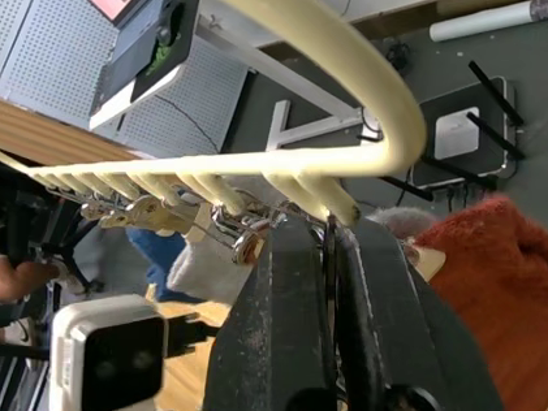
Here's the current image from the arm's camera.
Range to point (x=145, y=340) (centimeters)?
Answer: About 23.9 centimeters.
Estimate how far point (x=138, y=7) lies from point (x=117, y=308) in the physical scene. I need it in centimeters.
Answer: About 125.4 centimeters.
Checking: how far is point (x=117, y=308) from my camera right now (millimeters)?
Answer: About 240 millimeters.
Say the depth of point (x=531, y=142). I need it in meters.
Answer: About 1.046 meters.
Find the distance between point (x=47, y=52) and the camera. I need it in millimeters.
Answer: About 1567 millimeters.
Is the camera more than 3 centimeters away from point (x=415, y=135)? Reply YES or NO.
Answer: YES.
